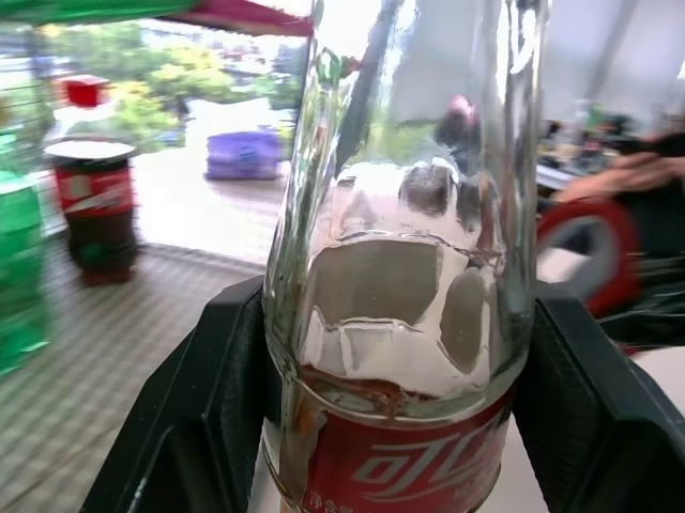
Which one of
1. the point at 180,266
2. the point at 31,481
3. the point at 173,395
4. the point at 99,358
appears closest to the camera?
the point at 173,395

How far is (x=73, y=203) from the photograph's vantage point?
296mm

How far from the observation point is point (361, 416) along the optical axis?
2.48 inches

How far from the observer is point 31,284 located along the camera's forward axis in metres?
0.240

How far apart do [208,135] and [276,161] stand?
98mm

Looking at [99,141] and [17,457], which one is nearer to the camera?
[17,457]

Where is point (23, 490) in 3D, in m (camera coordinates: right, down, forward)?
(-0.138, 0.102, 0.181)

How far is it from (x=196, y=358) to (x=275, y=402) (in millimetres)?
16

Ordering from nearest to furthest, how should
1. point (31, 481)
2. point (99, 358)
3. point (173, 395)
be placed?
point (173, 395)
point (31, 481)
point (99, 358)

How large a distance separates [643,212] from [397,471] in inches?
7.78

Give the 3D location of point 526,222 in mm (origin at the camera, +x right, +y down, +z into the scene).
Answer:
(30, -5, 68)

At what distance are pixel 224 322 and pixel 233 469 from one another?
0.075 ft

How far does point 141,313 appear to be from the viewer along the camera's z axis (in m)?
0.295

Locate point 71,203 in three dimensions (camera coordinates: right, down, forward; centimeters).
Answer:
(-19.1, -3.7, 29.6)

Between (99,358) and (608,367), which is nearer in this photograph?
(608,367)

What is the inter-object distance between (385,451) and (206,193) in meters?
0.482

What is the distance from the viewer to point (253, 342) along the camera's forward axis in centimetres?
7.2

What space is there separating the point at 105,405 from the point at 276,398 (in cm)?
20.0

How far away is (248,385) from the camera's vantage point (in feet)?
0.230

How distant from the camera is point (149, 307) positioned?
0.302m

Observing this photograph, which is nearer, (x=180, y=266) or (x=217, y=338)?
(x=217, y=338)

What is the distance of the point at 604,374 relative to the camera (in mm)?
60

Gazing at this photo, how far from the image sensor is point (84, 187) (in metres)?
0.293
